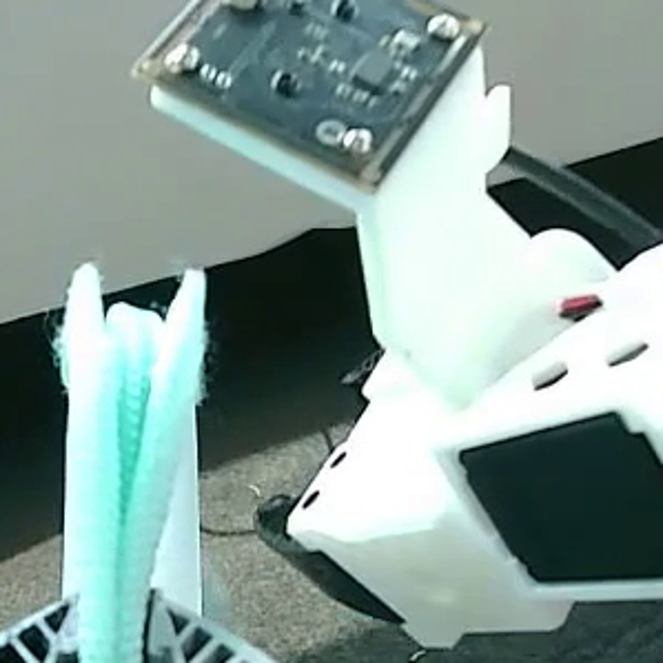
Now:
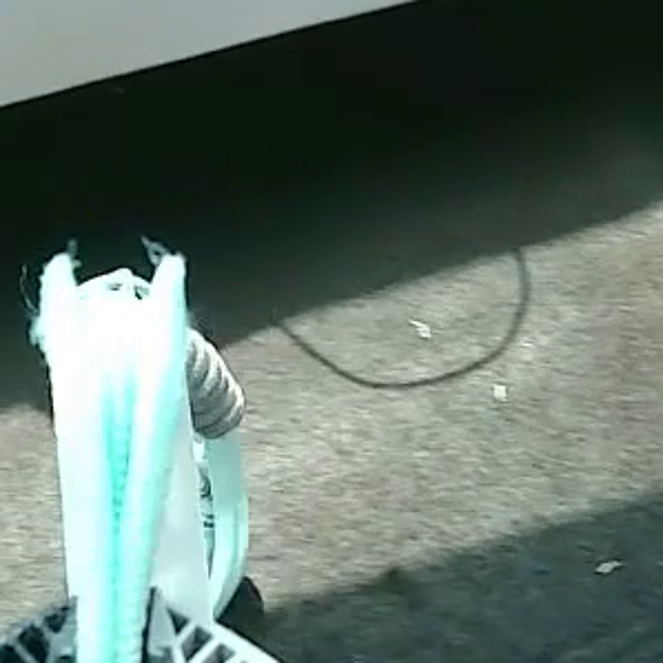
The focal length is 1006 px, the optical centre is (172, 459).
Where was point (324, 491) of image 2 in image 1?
hidden
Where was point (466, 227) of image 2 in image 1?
[284, 417]
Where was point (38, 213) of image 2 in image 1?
out of view
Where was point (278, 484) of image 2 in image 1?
hidden
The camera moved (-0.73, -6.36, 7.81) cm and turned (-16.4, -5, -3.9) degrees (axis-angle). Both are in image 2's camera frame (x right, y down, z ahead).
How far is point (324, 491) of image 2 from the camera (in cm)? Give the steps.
Match in image 1: hidden, so can't triangulate
Estimated depth ≈ 33.0 cm
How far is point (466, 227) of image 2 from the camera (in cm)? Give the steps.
Match in image 1: (284, 417)
Lens distortion: small
Corrected for the turn = (284, 417) rotated by (16.4, 5, 3.9) degrees = (396, 126)
Parallax in y = 126 - 227 = -101 px
Pixels from centre = 126 - 459 = -333 px
Depth = (focal length · move down - pixels from centre · move ahead) / parallax = (1006 · (-6.36) - (-333) · 7.81) / (-101) = (-6398.16 - (-2600.73)) / (-101) = -3797.43 / (-101) = 37.6 cm
